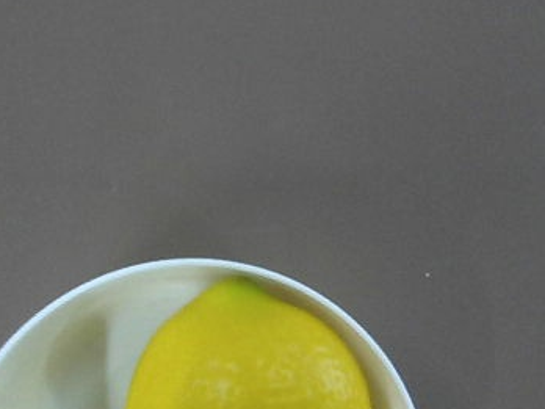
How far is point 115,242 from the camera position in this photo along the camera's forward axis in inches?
8.77

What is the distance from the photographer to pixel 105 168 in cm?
22.1

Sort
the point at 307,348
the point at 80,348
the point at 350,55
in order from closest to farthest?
the point at 307,348 → the point at 80,348 → the point at 350,55

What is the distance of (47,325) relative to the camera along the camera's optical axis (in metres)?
0.182

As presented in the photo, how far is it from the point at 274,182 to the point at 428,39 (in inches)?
2.62

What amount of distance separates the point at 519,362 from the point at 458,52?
0.102 metres

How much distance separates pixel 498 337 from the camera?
9.40 inches

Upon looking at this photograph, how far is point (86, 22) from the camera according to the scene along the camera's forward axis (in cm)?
21.9

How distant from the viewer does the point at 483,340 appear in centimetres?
23.8

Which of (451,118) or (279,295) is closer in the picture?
(279,295)

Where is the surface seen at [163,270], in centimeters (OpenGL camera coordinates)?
(-2.7, -1.6, -18.1)

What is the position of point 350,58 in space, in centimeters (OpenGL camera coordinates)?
(2.4, 4.6, -23.0)

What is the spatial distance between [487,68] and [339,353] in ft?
0.353

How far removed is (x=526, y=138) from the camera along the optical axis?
238 mm

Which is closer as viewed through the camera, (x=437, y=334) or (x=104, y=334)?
(x=104, y=334)

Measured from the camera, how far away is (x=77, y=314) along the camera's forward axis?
0.197 m

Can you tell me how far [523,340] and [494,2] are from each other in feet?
0.358

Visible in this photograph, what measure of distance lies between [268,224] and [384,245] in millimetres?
38

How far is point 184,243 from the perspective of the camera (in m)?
0.226

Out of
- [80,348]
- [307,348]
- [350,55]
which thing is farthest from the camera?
[350,55]

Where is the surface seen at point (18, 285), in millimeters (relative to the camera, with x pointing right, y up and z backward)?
(-78, -25, -220)

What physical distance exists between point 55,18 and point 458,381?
17.0 cm

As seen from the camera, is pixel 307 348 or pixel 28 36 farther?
pixel 28 36
